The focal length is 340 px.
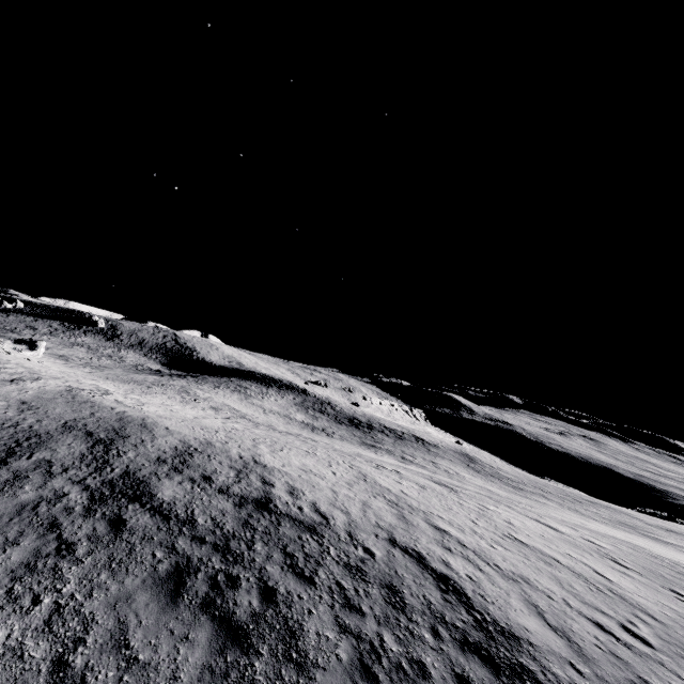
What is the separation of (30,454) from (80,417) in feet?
13.2

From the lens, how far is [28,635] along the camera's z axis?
5375 mm

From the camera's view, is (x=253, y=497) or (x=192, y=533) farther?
(x=253, y=497)

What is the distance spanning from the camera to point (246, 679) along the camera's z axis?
5555 mm

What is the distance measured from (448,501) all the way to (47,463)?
1637 cm

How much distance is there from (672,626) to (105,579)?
1581cm

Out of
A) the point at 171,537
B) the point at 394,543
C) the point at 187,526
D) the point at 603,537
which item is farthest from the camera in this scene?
the point at 603,537

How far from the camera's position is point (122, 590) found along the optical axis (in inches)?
260

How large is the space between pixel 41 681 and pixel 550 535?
61.5 ft

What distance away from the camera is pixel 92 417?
1429 cm

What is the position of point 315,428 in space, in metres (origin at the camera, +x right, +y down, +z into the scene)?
(-4.29, 14.10, 56.03)

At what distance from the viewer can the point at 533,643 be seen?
26.2 feet

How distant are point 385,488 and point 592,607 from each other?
820cm

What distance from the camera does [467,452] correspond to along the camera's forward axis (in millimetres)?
66750

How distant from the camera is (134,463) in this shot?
447 inches

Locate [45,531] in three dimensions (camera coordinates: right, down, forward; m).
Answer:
(-6.49, 4.15, 7.48)

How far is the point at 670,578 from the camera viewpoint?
49.4 ft

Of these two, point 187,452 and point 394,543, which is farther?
point 187,452

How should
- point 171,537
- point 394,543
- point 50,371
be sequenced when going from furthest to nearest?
point 50,371
point 394,543
point 171,537

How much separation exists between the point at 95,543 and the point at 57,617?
1918 millimetres

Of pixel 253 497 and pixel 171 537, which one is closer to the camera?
pixel 171 537

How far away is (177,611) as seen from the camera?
254 inches

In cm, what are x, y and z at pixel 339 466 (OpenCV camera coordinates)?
(-14, 668, 1836)
